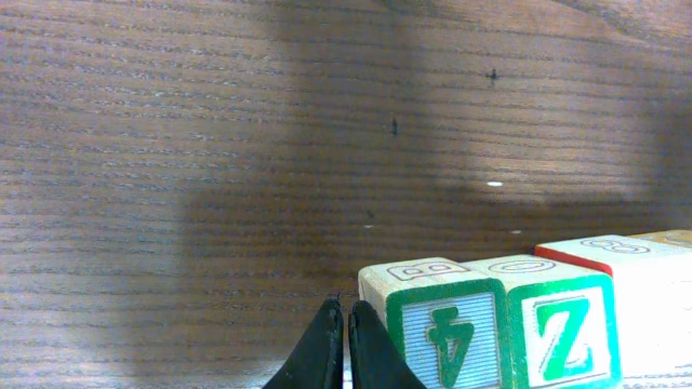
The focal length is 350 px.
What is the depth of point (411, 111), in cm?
11.0
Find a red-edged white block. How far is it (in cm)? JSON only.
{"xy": [647, 266], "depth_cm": 8.8}
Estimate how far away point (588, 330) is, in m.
0.085
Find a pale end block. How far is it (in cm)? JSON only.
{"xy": [438, 302], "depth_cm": 7.9}
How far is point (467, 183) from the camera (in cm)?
11.3
